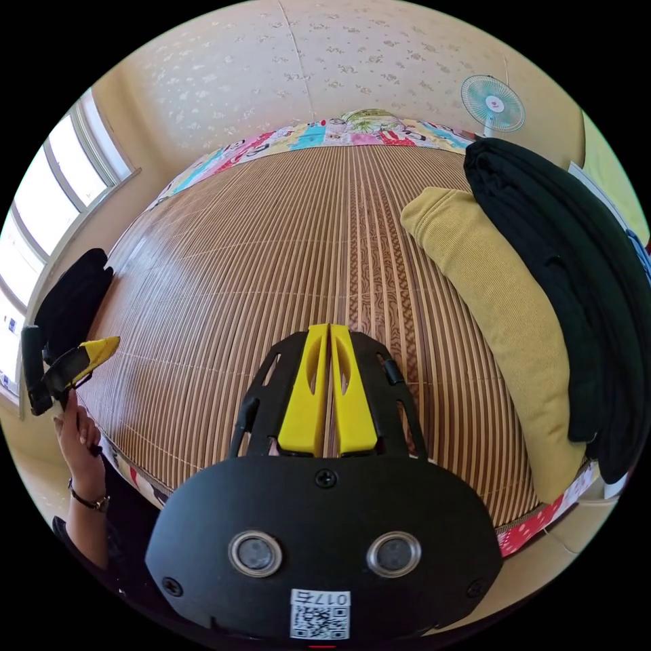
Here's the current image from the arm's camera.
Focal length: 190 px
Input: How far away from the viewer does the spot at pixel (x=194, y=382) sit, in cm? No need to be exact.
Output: It's 17 cm away.
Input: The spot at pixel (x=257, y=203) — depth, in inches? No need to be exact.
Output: Estimated at 13 in.
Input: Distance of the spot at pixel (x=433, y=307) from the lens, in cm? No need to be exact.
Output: It's 17 cm away.
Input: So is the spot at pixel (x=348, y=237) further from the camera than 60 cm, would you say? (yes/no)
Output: no
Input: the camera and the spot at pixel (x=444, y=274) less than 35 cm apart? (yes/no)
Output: yes
